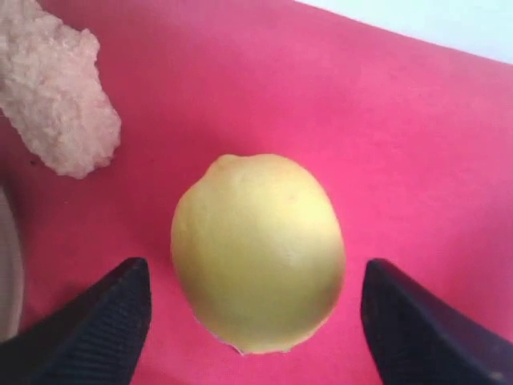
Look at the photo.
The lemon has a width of 0.055 metres.
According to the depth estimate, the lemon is 0.108 metres from the camera.
